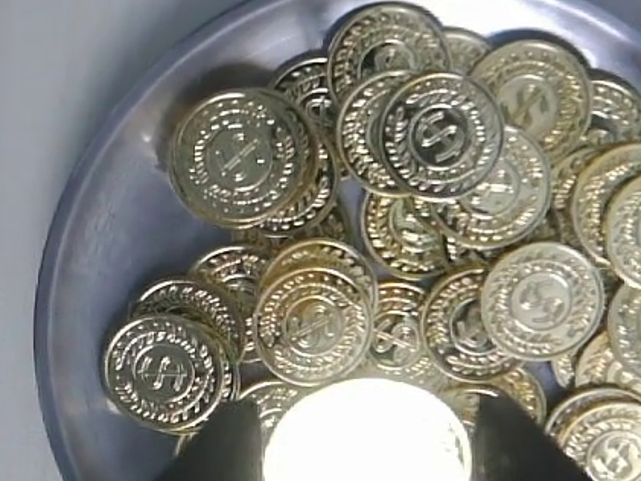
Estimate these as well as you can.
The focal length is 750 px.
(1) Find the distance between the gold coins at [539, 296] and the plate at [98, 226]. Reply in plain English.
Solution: Roughly 0.123 m in a straight line.
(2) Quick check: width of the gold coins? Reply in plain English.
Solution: Just about 0.035 m.
